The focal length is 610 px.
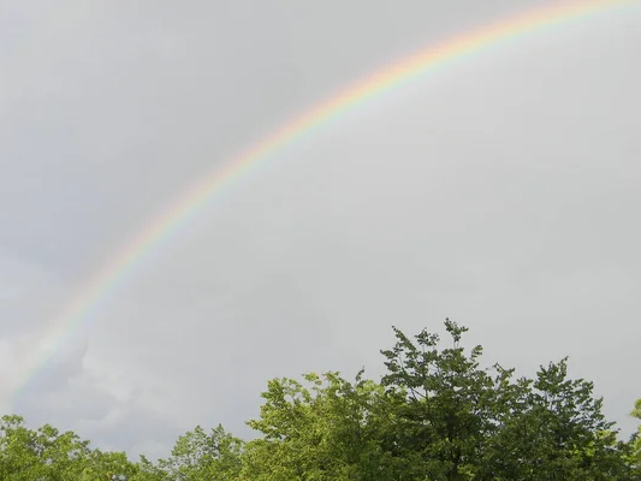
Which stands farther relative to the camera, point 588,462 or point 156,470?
point 156,470

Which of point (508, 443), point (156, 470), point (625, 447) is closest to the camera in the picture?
point (508, 443)

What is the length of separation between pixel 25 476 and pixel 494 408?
99.7 ft

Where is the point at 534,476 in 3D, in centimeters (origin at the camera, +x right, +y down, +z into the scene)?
(981, 1087, 2799)

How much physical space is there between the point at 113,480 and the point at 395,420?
1159 inches

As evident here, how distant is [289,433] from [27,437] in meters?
21.9

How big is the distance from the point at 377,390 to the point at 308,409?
4159mm

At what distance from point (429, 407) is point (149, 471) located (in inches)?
1245

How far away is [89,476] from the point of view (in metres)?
40.7

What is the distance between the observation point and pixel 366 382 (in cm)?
3534

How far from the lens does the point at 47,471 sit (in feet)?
135

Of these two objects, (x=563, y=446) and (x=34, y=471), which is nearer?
(x=563, y=446)

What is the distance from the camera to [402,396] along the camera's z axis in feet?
108

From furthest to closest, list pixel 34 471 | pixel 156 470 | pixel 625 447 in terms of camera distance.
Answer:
pixel 156 470 → pixel 34 471 → pixel 625 447

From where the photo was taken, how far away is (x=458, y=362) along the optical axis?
32.1 m

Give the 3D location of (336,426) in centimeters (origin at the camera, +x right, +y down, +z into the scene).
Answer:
(78, 927, 3043)

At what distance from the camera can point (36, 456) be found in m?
44.4

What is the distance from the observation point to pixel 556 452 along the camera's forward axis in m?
28.6

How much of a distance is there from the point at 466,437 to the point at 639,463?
11769mm

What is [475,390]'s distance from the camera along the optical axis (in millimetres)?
30251

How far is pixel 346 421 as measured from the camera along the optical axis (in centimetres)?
3077

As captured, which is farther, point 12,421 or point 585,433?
point 12,421

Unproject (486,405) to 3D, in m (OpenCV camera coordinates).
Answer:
(8.15, 8.16, 30.01)
